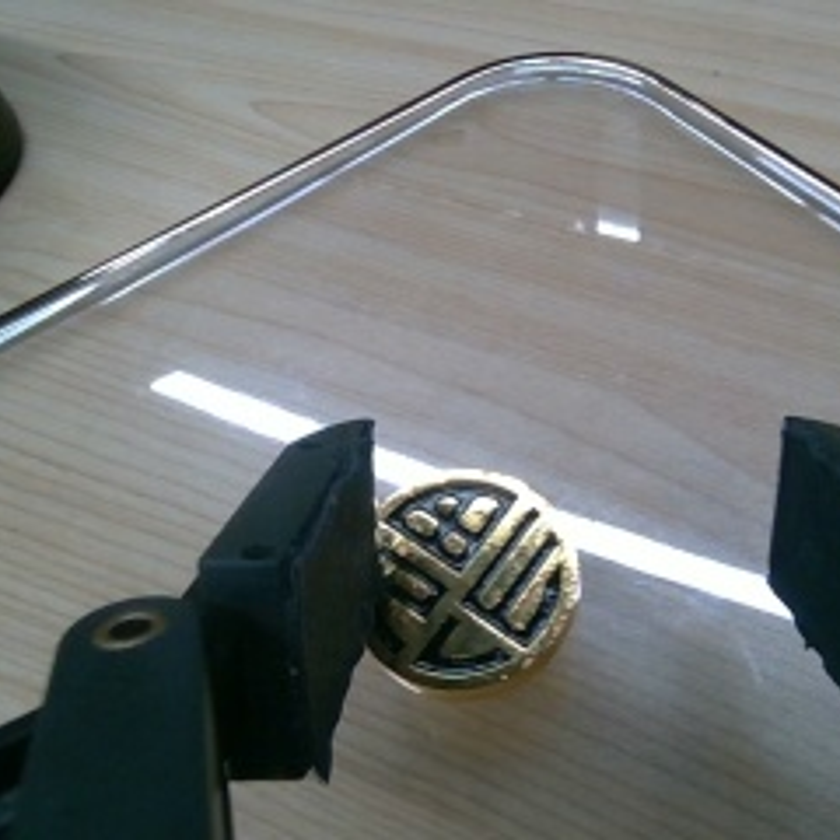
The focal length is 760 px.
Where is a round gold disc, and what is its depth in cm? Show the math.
Pixel: (481, 568)
Endpoints: (476, 474), (476, 687)
Size in pixels = 687 - 474 = 213 px
Real size ~ 2.7 cm
Depth = focal length * real size / size in pixels = 760 * 2.7 / 213 = 9.6 cm
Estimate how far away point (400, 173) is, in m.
0.199
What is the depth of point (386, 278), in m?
0.179
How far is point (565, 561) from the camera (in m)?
0.095
